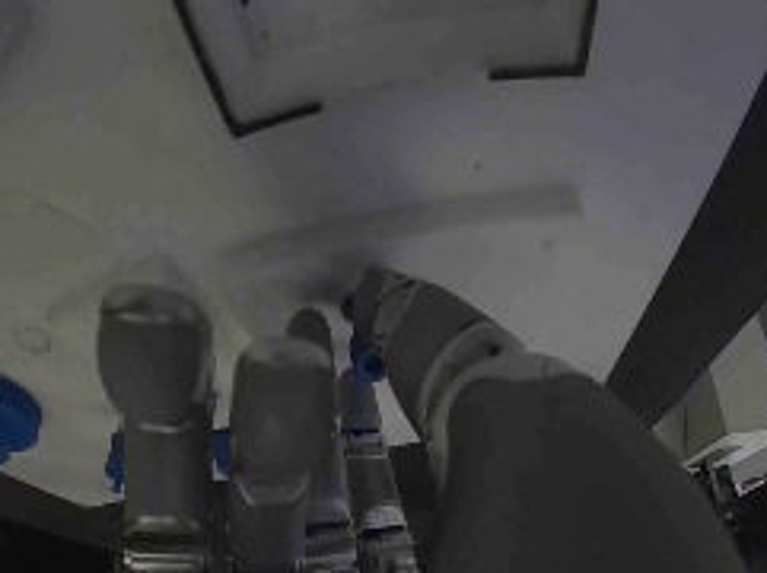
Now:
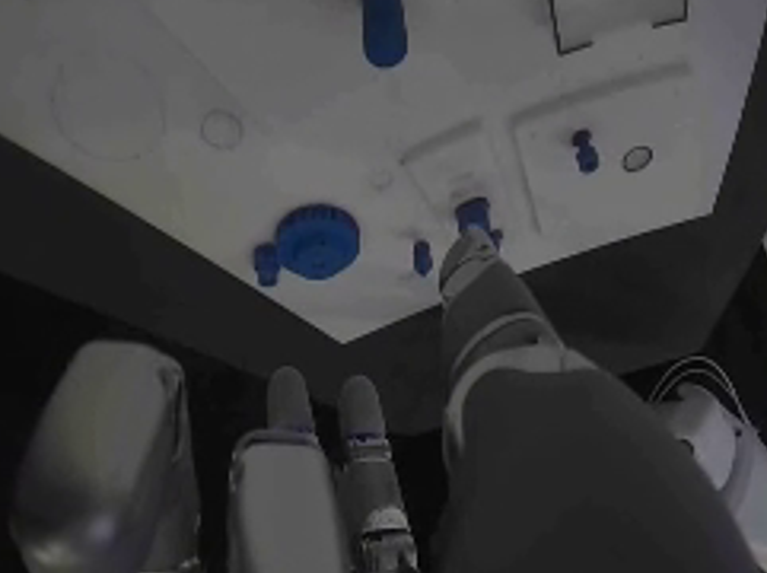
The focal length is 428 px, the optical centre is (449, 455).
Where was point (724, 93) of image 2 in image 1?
[635, 253]
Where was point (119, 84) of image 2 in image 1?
out of view
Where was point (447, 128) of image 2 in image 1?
[108, 274]
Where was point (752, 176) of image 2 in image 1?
[652, 367]
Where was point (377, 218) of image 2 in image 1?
[59, 389]
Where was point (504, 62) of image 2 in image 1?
[177, 152]
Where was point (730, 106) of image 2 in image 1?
[641, 274]
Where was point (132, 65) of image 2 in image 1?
out of view
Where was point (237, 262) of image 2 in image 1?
out of view
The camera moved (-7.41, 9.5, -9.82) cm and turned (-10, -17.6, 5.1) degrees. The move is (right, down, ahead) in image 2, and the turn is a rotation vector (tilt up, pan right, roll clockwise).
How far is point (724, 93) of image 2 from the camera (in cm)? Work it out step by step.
Same point in image 1: (635, 253)
Lens distortion: too large to triangulate
Depth ~ 20.2 cm
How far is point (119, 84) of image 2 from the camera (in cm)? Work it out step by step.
Same point in image 1: out of view, so can't triangulate
Depth ~ 13.9 cm
